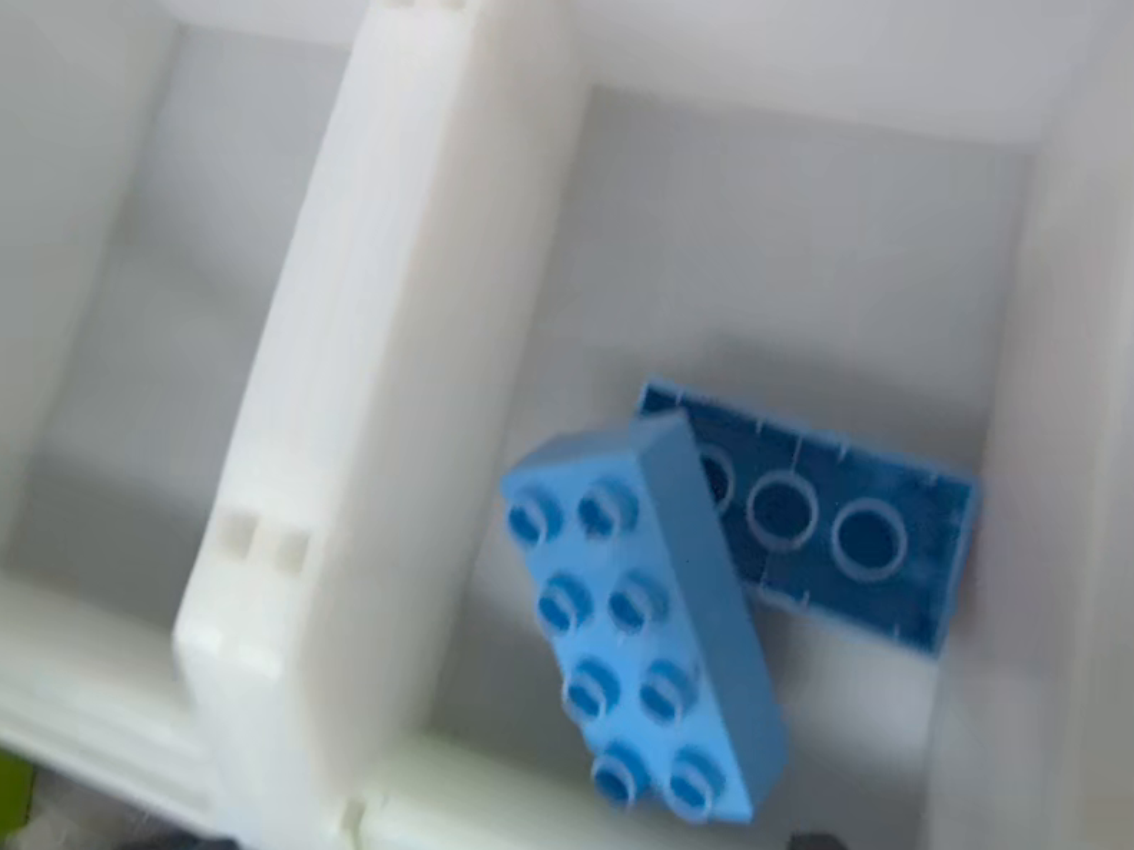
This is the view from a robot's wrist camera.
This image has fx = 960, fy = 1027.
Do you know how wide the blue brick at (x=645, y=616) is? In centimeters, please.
3.4 cm
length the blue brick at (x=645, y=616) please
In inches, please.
2.6 in
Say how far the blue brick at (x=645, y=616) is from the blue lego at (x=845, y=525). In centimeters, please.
4.7 cm
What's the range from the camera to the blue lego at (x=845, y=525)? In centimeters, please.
18.0 cm
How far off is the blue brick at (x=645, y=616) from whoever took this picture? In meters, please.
0.158 m
